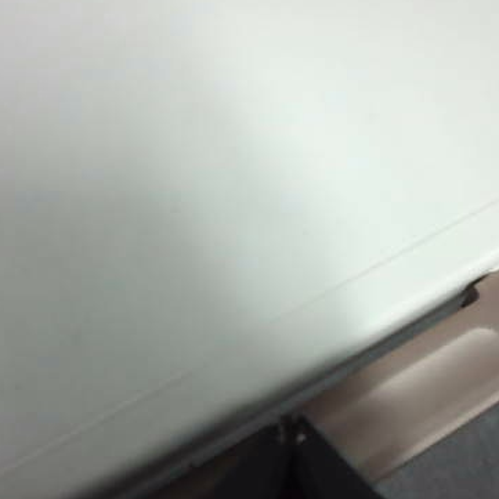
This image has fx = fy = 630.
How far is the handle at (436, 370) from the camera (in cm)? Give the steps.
Physical span ≈ 2.2 cm
Opposite edges: (414, 338), (471, 418)
Apparent span = √((471 − 414)² + (418 − 338)²) = 98 px
Distance from the camera = focal length × physical span ÷ apparent span = 630 × 2.2 ÷ 98 = 14.1 cm
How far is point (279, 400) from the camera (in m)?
0.134
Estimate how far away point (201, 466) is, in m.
0.136
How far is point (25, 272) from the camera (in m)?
0.134
